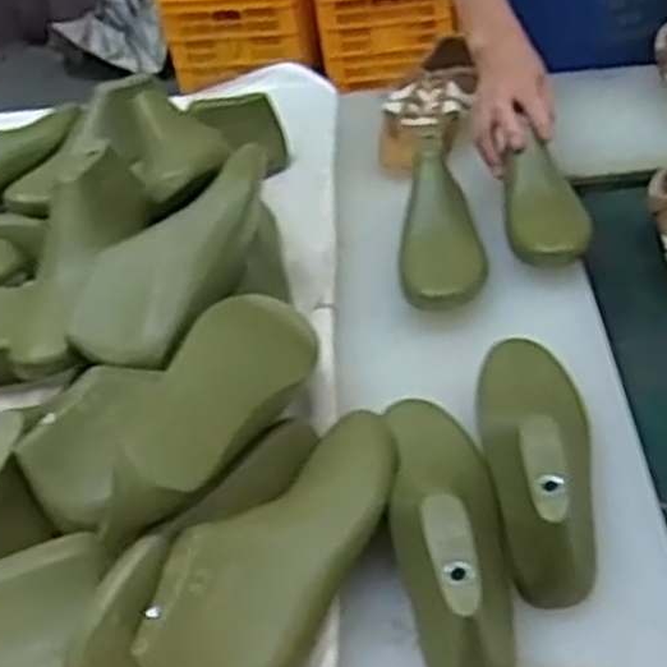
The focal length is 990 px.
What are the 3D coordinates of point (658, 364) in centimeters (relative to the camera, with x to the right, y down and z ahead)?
(29.2, 2.7, 87.0)

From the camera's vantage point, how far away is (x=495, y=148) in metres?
1.039

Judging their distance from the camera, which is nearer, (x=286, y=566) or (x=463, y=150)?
(x=286, y=566)

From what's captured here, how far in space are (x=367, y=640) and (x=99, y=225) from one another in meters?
0.462

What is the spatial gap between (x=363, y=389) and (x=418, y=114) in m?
0.467

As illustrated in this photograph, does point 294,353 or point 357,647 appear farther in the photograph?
point 294,353

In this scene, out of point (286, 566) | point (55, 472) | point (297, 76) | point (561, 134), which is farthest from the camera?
point (297, 76)

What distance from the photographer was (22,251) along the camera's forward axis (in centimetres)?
104.1

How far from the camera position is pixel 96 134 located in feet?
3.977

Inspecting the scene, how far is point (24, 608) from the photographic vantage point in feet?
2.109

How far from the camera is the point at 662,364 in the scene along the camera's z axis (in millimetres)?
871

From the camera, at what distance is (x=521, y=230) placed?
3.157 ft

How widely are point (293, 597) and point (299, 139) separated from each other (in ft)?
2.508

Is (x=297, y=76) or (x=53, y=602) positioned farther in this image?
(x=297, y=76)

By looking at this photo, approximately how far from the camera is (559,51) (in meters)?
1.269

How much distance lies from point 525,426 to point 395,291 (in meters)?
0.305

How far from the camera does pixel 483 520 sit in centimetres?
65.4

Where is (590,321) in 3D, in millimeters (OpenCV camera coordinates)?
(228, -11, 868)

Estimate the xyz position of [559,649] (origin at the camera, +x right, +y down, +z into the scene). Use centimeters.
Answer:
(13.9, 19.6, 59.0)

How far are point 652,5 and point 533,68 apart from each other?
322 mm

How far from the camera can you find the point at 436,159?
98.6cm

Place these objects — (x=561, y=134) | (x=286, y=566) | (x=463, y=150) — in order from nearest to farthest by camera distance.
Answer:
(x=286, y=566), (x=463, y=150), (x=561, y=134)

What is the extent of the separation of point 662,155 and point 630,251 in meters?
0.163
